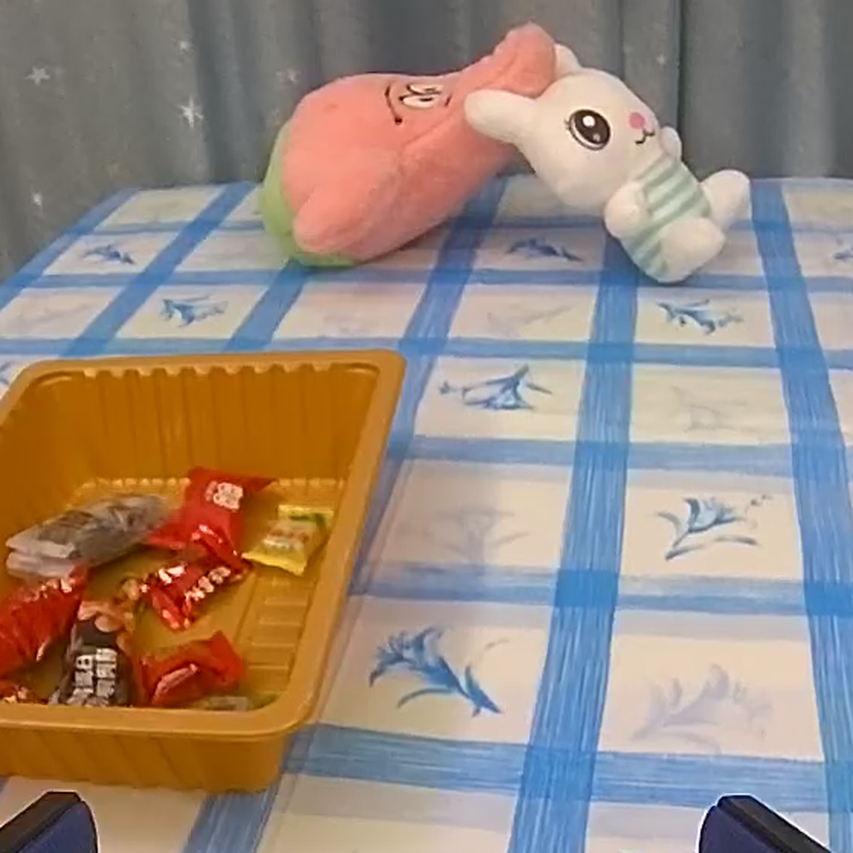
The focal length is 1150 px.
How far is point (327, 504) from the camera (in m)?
0.595
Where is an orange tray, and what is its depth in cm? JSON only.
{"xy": [75, 429], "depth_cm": 61.9}
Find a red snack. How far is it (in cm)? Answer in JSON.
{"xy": [193, 670], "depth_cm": 47.7}
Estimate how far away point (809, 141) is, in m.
0.905
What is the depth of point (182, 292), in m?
0.831
